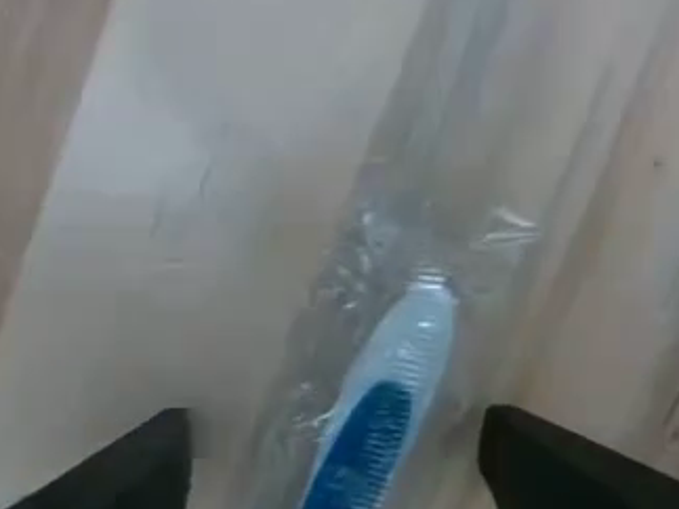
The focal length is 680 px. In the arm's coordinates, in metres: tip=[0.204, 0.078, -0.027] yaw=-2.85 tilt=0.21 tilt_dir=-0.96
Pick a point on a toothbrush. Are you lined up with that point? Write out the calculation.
Toothbrush: pixel (394, 379)
Going straight down, the gripper lands at: (351, 424)
Gap right in the picture ≈ 0.006 m
Gap up in the picture ≈ 0.010 m
Picture right, in the arm's axes = (cos(yaw), sin(yaw)) = (cos(-2.85), sin(-2.85)) = (-0.958, -0.287)
Picture up, in the arm's axes = (-sin(yaw), cos(yaw)) = (0.287, -0.958)
Move = gap right * picture right + gap up * picture up = 0.006 * (-0.958, -0.287) + 0.010 * (0.287, -0.958) = (-0.003, -0.011) m
Target = tip + move = (0.204, 0.078) + (-0.003, -0.011) = (0.201, 0.067) m
Length of the move = sqrt((-0.003)^2 + (-0.011)^2) = 0.011 m
Lined up (within 0.02 m)? 0.011 < 0.02, so yes
